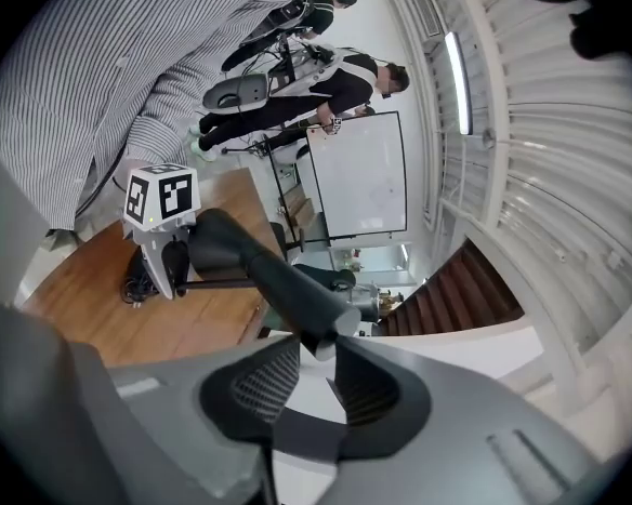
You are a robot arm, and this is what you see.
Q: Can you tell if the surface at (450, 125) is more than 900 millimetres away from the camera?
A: Yep.
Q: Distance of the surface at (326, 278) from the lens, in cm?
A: Roughly 127.5 centimetres from the viewpoint.
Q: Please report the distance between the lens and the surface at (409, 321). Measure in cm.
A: Around 234.3 centimetres.
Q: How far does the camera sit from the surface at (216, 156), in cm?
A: That's 140.3 centimetres.
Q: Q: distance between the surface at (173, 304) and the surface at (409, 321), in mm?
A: Roughly 2940 millimetres in a straight line.
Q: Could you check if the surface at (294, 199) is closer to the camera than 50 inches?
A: Nope.
